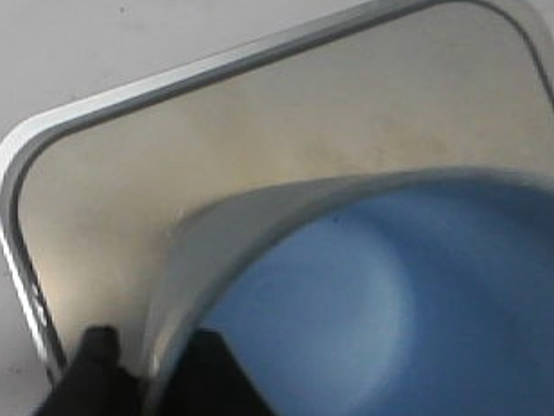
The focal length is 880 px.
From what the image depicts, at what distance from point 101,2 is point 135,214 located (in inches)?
2.91

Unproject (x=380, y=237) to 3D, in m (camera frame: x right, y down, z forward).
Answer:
(0.023, 0.006, 0.199)

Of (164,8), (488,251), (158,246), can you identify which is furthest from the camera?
(164,8)

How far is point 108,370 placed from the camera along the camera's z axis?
108mm

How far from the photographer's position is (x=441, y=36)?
0.222m

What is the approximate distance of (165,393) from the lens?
0.358ft

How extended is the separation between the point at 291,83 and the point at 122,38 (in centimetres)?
5.9

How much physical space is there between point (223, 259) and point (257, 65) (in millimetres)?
53

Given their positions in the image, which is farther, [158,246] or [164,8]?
[164,8]

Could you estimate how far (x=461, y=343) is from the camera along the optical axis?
185 millimetres

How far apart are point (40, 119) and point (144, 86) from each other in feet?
0.149

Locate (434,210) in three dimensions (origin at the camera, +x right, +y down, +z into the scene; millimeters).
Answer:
(33, 1, 190)

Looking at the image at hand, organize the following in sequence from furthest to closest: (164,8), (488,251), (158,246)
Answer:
(164,8) > (158,246) > (488,251)

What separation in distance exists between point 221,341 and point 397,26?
122mm

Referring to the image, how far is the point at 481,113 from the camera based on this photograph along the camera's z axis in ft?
0.729

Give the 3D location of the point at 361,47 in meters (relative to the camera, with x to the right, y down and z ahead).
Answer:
(0.020, -0.039, 0.217)

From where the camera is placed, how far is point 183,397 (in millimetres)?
103

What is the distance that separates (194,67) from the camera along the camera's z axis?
21.7cm

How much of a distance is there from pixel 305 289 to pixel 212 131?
4.3 cm

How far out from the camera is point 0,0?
0.782 feet

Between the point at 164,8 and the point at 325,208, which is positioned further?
the point at 164,8

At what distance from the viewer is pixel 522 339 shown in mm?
174

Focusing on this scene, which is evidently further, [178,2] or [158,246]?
[178,2]
